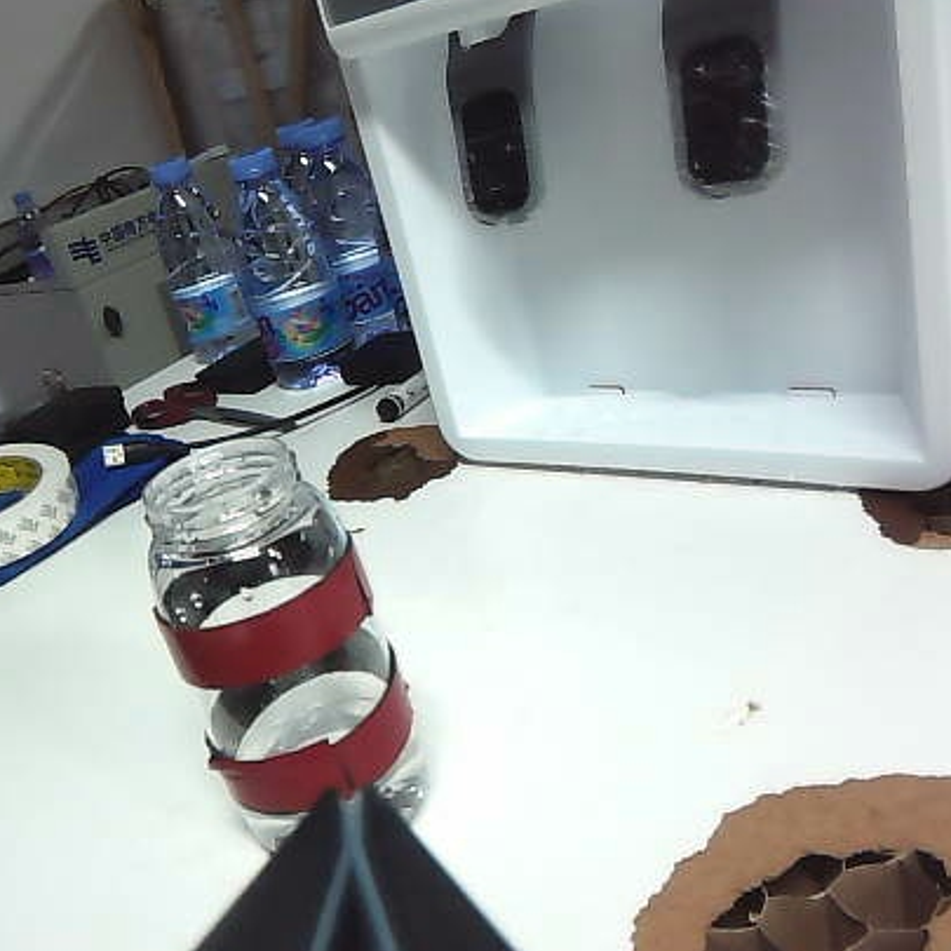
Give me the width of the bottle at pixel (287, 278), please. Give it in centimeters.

5 cm

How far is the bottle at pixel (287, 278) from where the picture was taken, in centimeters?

74 cm

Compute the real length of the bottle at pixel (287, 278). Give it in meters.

0.16 m

